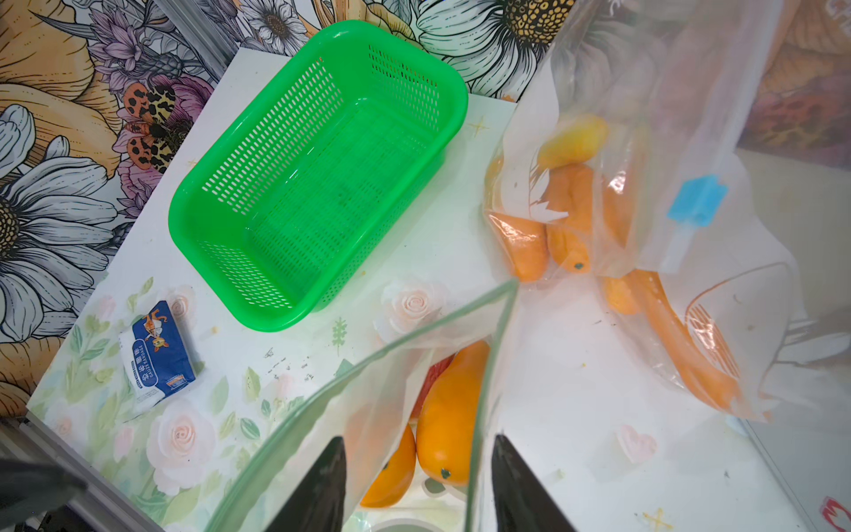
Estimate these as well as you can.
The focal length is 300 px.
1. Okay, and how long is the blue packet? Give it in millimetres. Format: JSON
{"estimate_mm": 111}
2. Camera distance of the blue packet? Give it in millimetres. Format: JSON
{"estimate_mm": 408}
